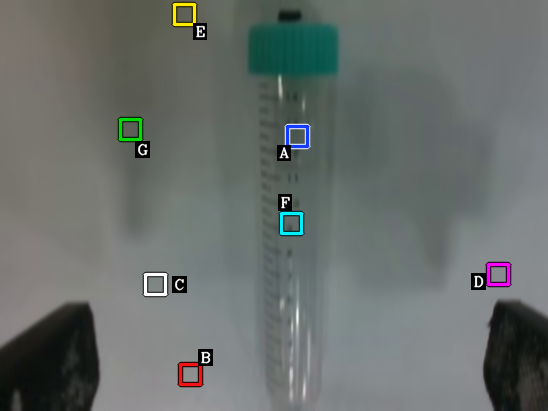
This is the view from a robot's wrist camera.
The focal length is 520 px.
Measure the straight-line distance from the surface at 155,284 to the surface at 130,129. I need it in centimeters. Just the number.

4.9

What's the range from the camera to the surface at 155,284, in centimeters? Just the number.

16.3

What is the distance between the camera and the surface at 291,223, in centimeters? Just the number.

15.9

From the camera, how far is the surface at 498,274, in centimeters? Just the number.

16.3

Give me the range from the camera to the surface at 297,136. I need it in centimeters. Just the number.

15.2

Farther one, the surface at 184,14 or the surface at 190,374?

surface at 190,374

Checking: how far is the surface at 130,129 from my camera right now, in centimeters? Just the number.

15.2

